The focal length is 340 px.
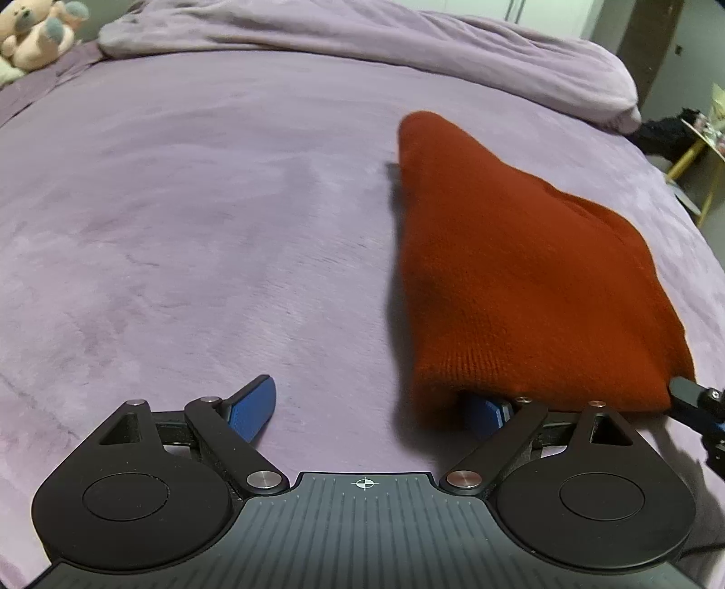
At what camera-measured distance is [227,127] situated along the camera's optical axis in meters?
0.305

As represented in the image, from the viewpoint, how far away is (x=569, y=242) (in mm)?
154

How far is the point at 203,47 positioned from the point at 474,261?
78.6cm

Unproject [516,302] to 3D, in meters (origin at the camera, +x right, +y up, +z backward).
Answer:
(0.063, -0.001, -0.131)

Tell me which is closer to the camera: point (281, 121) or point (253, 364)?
point (253, 364)

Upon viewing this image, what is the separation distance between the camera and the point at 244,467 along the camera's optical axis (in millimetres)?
64

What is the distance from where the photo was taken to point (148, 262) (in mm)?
180

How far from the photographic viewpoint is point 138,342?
0.148m

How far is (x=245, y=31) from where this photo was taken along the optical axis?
533mm

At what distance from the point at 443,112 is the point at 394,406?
1.379 ft

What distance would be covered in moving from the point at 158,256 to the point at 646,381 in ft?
0.956

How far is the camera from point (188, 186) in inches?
9.14

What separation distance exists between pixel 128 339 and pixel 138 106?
39.4cm

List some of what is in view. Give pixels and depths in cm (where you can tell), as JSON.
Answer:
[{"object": "purple bed cover", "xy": [204, 226], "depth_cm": 20.7}, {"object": "rolled duvet", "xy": [362, 36], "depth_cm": 53.5}, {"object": "pink plush toy", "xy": [32, 36]}, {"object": "rust-red knitted garment", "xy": [520, 271], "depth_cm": 13.9}]

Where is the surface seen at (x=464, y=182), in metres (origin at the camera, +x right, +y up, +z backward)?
(0.054, 0.064, -0.170)

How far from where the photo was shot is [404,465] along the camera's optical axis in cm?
13.5

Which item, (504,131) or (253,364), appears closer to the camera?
(253,364)

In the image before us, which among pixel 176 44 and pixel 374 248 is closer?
pixel 374 248
